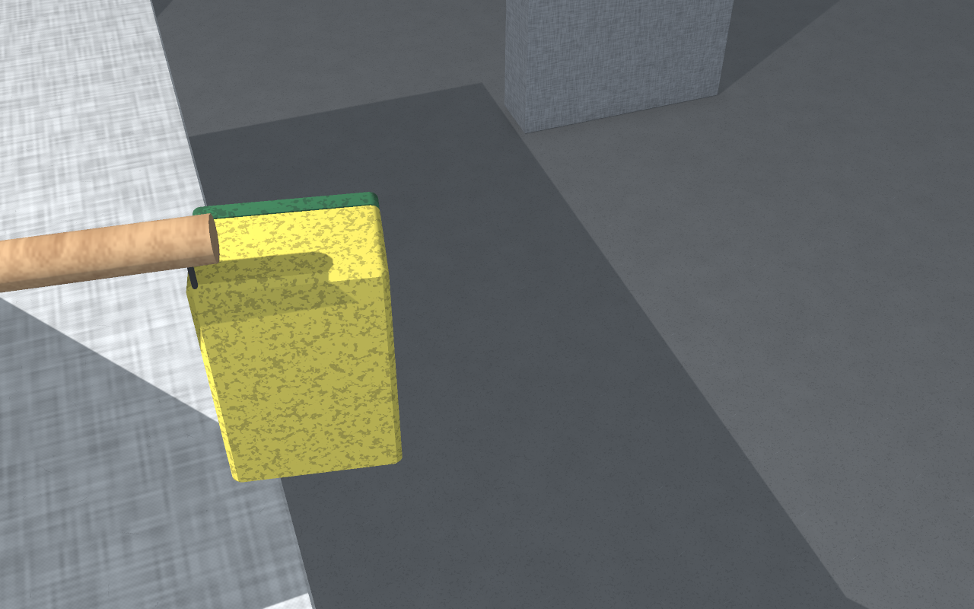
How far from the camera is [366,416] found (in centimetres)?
32.7

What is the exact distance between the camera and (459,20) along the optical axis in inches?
110.18

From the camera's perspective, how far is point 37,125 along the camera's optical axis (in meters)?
1.028

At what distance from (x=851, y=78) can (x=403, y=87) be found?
112.9 cm

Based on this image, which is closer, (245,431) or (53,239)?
(53,239)

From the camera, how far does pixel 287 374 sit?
309mm

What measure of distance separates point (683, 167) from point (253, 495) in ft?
5.760

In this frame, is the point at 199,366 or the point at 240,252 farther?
the point at 199,366

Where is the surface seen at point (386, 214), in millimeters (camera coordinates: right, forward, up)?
(-211, 2149, 190)

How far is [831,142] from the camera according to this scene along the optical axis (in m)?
2.354

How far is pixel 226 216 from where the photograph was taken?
308mm

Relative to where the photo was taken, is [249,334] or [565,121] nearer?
[249,334]

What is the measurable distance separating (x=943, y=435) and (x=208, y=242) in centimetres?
167.6

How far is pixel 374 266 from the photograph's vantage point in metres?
0.290

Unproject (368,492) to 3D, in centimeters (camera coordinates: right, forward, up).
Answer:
(-18.7, 161.1, -29.7)

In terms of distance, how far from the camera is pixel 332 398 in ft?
1.047

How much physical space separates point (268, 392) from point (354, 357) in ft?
0.096
